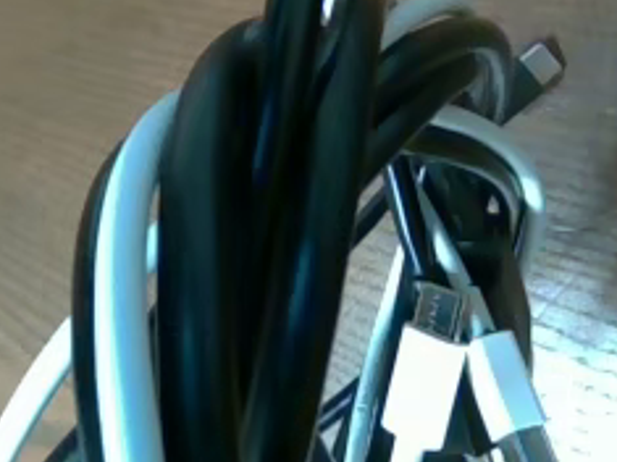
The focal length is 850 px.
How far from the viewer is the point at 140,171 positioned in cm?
7.7

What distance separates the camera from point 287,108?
8.5cm

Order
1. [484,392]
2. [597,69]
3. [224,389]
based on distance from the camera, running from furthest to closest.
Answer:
[597,69]
[484,392]
[224,389]

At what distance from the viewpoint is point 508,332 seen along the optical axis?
0.415ft

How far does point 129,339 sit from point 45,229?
26.4 centimetres

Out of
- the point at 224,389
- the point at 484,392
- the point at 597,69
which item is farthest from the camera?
the point at 597,69

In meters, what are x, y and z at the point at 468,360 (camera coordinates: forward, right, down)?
(0.126, 0.022, 0.018)

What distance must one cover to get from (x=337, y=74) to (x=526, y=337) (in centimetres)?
6.2

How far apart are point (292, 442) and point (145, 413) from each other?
16mm

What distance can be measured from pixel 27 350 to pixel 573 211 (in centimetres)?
22.5

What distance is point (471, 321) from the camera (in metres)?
0.127

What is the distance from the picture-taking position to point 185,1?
262 mm

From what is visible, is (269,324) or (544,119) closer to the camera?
(269,324)

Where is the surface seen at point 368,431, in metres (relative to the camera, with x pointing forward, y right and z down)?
(0.138, 0.009, 0.031)

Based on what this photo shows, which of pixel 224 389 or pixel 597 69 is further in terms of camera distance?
pixel 597 69

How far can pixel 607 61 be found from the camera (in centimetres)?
19.3

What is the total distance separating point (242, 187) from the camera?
3.17 inches

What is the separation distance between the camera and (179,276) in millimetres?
74

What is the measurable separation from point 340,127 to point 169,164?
18 mm

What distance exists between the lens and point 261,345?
0.260 ft

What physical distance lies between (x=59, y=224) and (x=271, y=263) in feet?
0.818

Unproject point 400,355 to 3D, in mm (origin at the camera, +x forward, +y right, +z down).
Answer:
(130, 13, 18)
